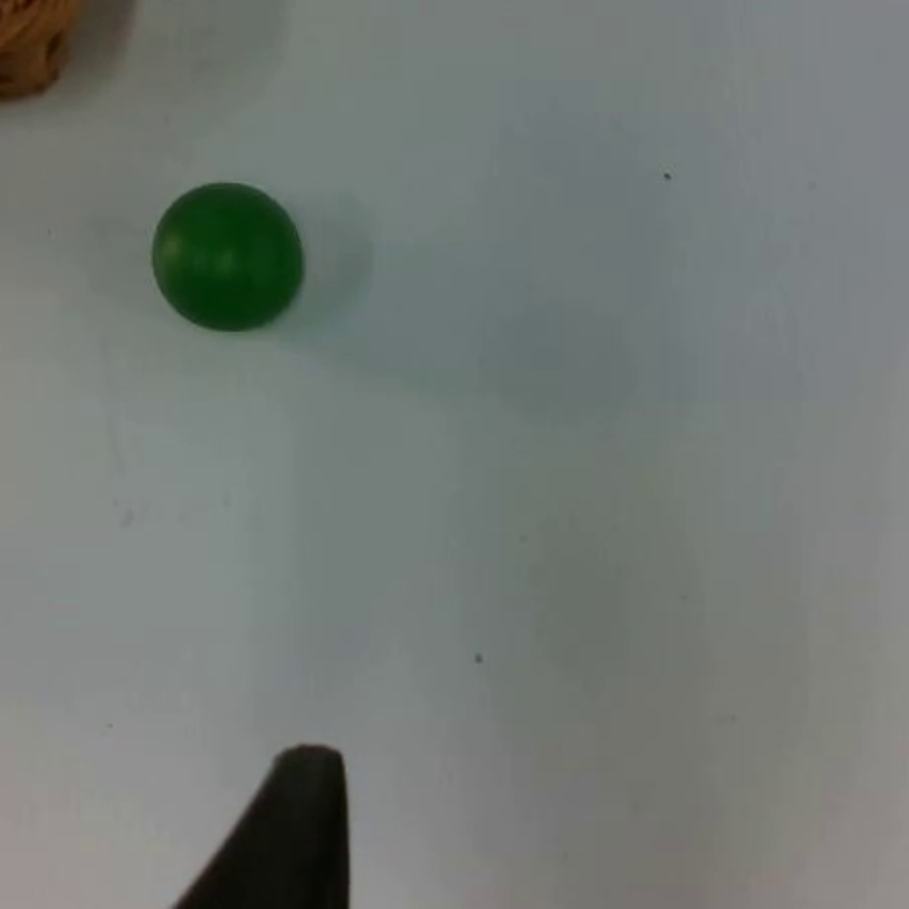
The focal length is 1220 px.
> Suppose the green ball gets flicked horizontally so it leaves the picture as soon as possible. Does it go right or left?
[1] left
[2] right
[1]
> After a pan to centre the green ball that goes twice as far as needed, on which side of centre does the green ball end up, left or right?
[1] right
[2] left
[1]
